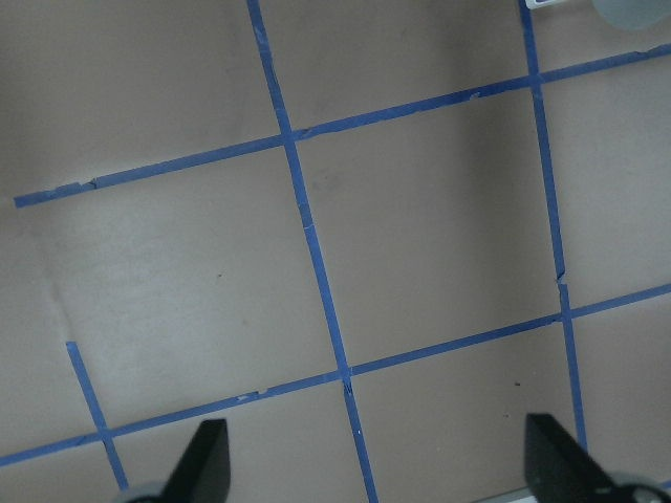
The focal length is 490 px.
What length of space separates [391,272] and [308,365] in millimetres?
125

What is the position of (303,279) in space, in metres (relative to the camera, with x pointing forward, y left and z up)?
(0.474, 0.033, -0.025)

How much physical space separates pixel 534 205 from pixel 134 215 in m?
0.382

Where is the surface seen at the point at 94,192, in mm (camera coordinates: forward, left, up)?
(436, 217, 55)

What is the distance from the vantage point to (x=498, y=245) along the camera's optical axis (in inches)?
19.20

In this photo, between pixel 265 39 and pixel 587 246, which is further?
pixel 587 246

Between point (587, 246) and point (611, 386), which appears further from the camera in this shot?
point (611, 386)

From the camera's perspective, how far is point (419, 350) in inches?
19.75

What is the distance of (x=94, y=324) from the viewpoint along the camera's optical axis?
45.9cm

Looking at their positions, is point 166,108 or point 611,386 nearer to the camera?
point 166,108

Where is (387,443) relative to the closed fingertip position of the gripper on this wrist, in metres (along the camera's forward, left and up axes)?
(0.360, -0.042, -0.146)

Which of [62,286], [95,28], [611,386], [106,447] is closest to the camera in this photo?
[95,28]

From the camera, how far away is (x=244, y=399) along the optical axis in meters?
0.492

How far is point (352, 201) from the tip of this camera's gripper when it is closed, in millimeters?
321

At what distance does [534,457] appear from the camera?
0.455 ft

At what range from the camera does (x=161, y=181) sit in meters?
0.441

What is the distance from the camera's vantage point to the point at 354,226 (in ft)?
1.537

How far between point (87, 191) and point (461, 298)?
37.0cm

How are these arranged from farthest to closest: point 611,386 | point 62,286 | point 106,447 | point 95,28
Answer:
point 611,386, point 106,447, point 62,286, point 95,28

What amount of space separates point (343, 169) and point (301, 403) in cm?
24.2

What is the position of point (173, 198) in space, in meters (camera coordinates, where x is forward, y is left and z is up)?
(0.445, 0.149, 0.050)

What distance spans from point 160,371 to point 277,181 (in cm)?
21.8

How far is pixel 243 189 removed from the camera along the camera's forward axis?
45.0 cm

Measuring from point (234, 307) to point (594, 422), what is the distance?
16.44 inches

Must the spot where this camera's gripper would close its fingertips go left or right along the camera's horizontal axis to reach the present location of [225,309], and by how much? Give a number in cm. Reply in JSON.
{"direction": "left", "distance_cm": 12.0}

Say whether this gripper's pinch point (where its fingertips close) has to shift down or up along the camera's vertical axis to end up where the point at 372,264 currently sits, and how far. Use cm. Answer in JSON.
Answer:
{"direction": "up", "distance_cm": 4.6}

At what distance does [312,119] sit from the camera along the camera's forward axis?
444mm
